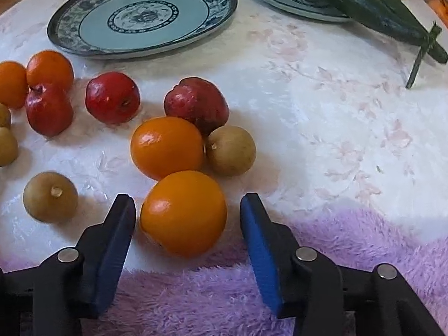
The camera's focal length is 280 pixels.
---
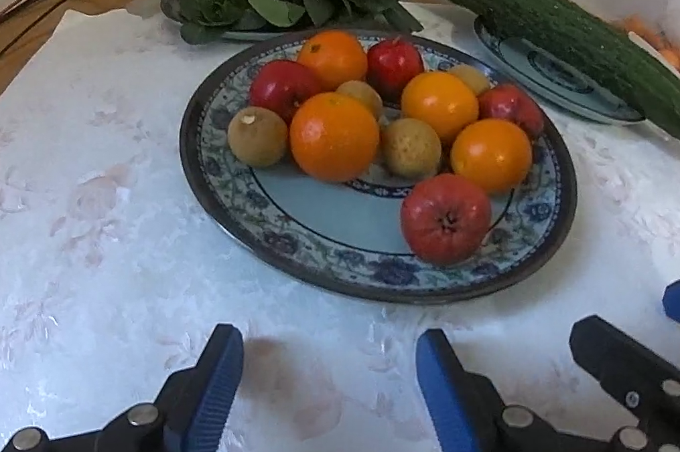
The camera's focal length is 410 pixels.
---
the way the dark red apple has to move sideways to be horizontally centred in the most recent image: left.
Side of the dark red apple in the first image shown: left.
